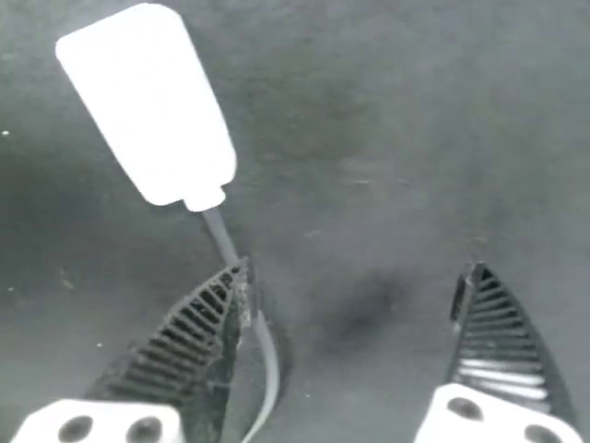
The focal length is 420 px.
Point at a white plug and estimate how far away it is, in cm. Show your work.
Position in the image: (147, 101)
Endpoints: (104, 137), (211, 89)
Span in pixels = √((211 − 104)² + (137 − 89)²) = 117 px
True span ≈ 3.9 cm
Distance from the camera = focal length × true span / span in pixels = 420 × 3.9 / 117 = 14.0 cm
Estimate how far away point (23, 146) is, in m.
0.138
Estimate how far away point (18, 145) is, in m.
0.138
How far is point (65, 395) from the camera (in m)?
0.181
